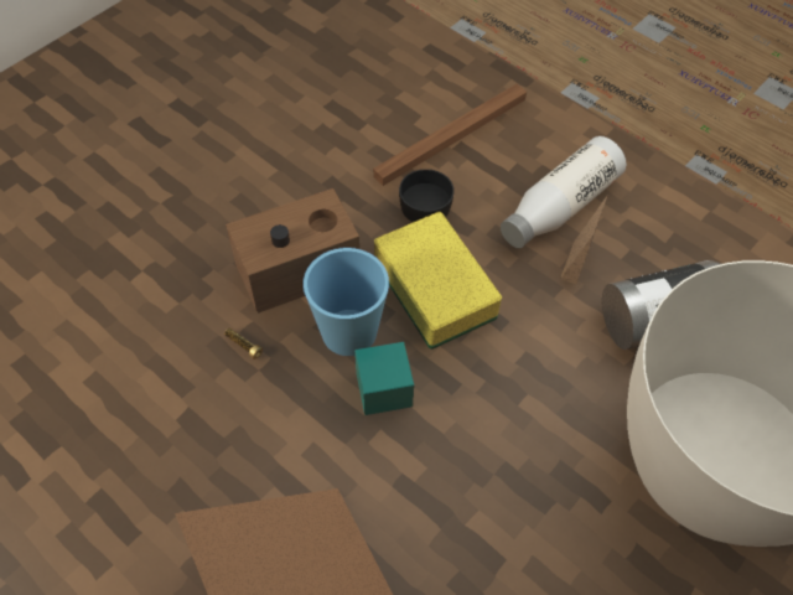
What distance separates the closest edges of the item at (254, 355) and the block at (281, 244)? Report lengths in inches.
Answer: 1.1
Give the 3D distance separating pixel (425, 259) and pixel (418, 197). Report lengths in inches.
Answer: 4.0
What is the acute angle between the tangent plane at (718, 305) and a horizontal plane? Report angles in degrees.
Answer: 82
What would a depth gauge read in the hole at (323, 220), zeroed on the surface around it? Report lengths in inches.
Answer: 0.5
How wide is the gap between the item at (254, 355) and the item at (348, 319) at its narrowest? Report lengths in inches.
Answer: 2.1
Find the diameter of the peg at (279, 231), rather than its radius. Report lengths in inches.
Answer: 0.6
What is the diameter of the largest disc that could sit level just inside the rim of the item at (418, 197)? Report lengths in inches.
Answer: 2.0
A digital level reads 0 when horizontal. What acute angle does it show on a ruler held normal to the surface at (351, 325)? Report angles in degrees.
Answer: 7
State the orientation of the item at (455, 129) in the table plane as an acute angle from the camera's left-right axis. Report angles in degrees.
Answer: 39
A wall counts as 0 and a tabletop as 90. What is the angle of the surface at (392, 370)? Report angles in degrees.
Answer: 90
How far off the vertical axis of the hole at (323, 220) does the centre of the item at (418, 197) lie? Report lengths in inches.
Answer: 4.6
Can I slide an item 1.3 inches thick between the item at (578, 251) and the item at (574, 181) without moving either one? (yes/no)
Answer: no
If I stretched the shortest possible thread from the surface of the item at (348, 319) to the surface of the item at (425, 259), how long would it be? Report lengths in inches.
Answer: 1.0
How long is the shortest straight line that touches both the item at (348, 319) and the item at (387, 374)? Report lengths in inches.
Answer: 0.5
